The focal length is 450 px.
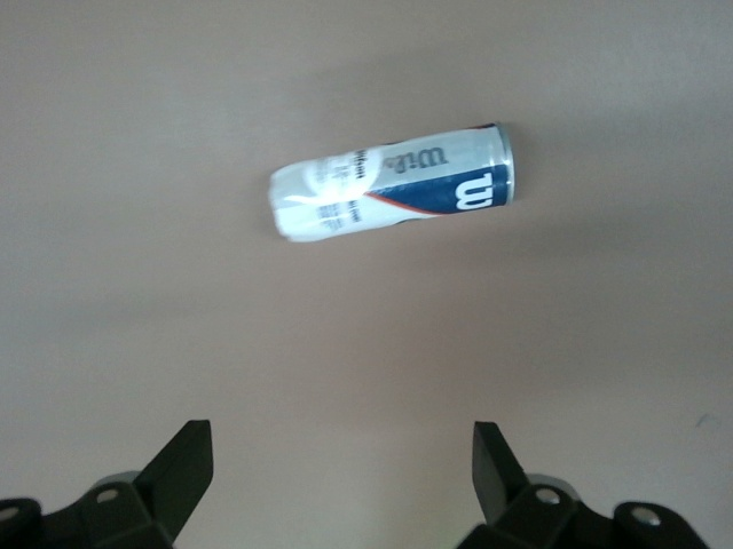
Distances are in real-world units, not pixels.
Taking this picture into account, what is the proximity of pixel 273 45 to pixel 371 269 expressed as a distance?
24.0 centimetres

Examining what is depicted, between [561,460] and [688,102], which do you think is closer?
[688,102]

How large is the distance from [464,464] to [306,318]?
272 mm

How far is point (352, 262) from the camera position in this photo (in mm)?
480

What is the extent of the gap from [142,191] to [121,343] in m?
0.188

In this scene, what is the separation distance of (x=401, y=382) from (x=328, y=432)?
116mm

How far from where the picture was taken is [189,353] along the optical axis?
1.723ft

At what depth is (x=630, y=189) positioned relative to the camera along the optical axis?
44.1 cm

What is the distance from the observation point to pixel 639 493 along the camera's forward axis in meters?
0.553

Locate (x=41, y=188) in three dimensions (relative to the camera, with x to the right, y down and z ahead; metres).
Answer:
(-0.352, -0.098, 0.472)

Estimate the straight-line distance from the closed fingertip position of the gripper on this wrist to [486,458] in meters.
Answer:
0.056

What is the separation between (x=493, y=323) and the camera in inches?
19.40

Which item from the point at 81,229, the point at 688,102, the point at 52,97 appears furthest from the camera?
the point at 81,229

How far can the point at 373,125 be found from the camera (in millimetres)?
436

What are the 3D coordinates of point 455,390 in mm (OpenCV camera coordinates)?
(100, 131, 521)

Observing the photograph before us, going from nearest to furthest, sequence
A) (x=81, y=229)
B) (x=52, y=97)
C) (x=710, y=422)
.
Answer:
(x=52, y=97) → (x=81, y=229) → (x=710, y=422)

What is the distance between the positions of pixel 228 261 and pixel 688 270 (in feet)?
1.614

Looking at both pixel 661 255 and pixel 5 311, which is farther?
pixel 5 311

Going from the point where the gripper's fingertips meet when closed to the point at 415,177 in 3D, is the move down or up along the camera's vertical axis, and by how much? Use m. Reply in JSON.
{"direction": "up", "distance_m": 0.150}

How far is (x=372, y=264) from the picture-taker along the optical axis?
0.479 metres

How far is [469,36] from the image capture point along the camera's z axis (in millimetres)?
407

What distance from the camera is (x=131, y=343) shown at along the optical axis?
525 millimetres

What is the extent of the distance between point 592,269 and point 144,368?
527 mm

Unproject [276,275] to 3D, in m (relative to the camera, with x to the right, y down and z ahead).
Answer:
(-0.103, -0.005, 0.489)

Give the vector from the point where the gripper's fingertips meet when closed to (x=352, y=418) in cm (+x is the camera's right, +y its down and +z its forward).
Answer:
(-1.1, 10.7, 37.6)

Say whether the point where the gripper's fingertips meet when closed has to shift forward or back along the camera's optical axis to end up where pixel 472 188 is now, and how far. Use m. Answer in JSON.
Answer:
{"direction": "forward", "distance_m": 0.218}

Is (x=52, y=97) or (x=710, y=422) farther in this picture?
(x=710, y=422)
